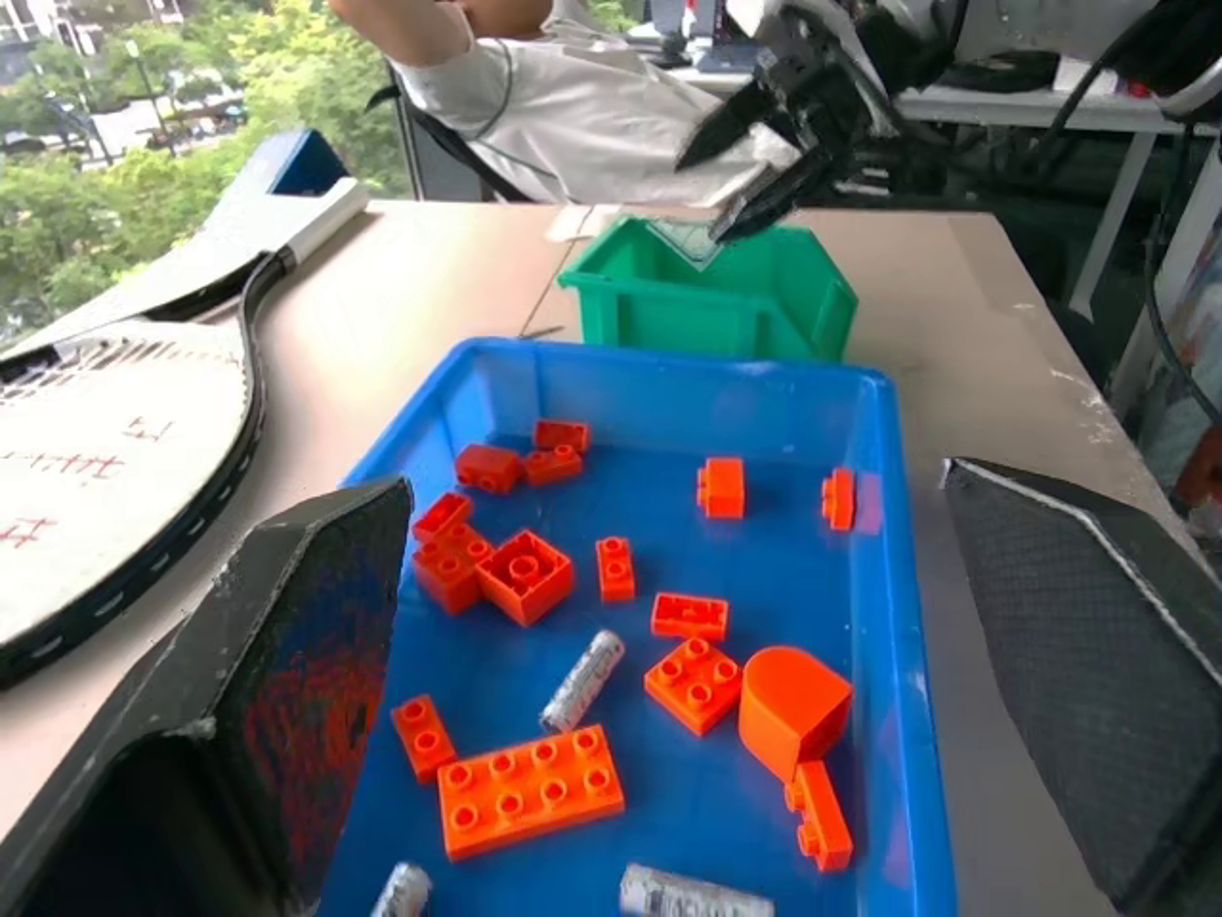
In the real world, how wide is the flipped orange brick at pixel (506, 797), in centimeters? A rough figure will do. roughly 3 cm
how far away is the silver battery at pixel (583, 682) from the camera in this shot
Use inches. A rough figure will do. roughly 11 in
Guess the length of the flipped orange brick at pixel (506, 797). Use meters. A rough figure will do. roughly 0.06 m
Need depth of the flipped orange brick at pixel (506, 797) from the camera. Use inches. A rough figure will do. roughly 10 in
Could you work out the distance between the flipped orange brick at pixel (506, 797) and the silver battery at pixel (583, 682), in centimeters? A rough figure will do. roughly 5 cm
